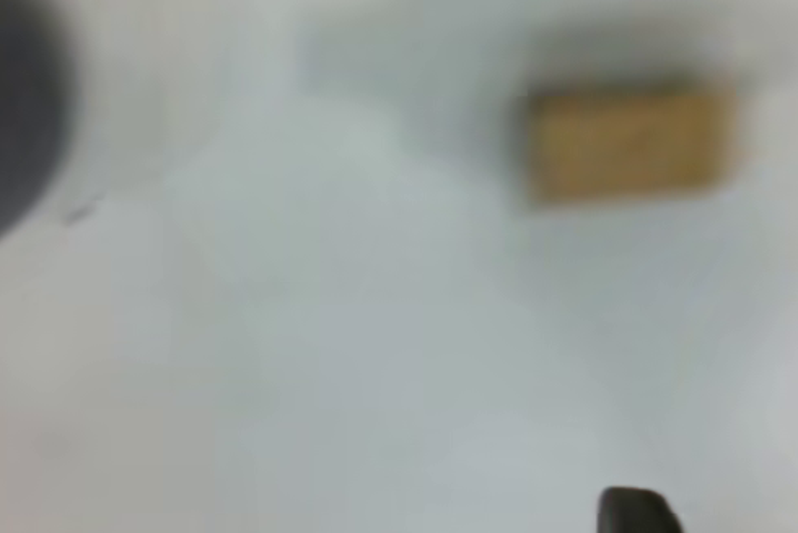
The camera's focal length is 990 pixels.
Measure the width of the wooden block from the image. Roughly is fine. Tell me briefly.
The span of the wooden block from edge to edge is 3 cm.
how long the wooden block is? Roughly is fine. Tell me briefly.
At full length, the wooden block measures close to 6 cm.
